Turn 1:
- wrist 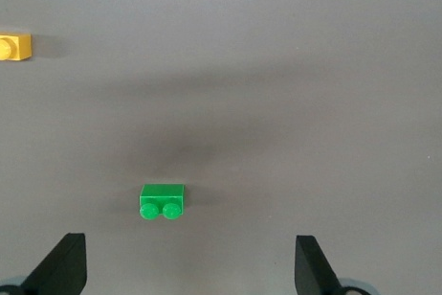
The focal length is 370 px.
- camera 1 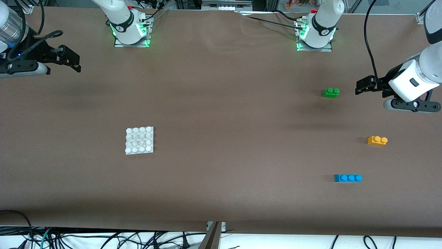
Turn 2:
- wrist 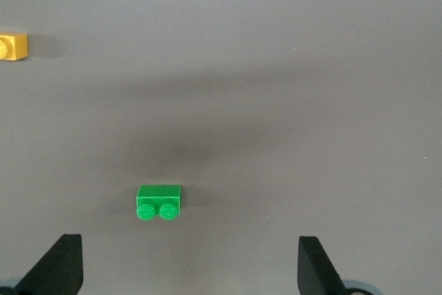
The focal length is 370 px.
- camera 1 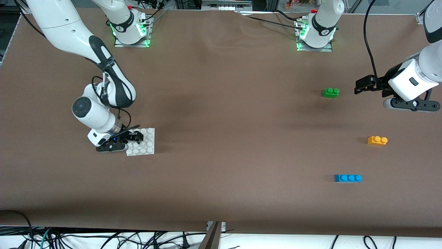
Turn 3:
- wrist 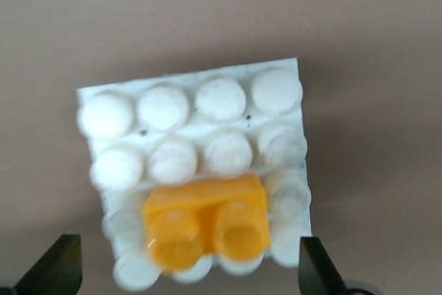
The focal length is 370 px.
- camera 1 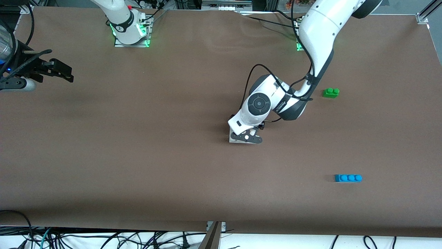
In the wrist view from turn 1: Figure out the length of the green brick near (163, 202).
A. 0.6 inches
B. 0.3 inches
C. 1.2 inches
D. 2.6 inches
D
